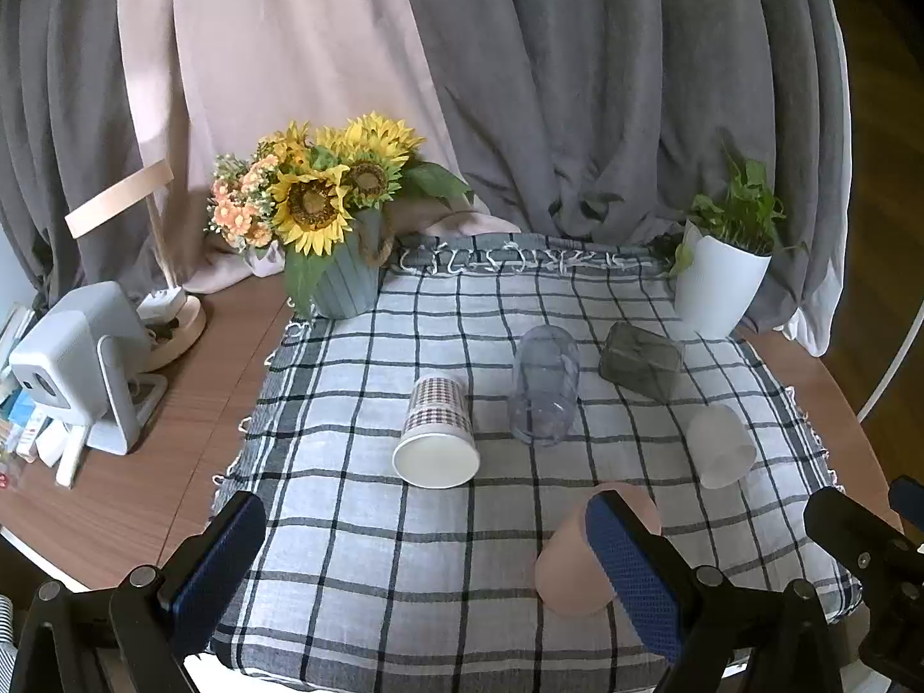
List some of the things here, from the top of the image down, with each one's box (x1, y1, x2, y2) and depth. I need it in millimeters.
1. sunflower bouquet: [207, 112, 471, 316], 351 mm
2. green potted plant: [671, 154, 785, 339], 371 mm
3. wooden desk lamp: [66, 159, 206, 372], 553 mm
4. gray flower vase: [313, 208, 383, 319], 509 mm
5. white plant pot: [674, 222, 770, 339], 430 mm
6. clear plastic cup: [508, 325, 580, 446], 335 mm
7. checkered paper cup: [393, 372, 480, 489], 318 mm
8. white cup: [686, 404, 756, 490], 277 mm
9. pink cup: [535, 483, 661, 617], 229 mm

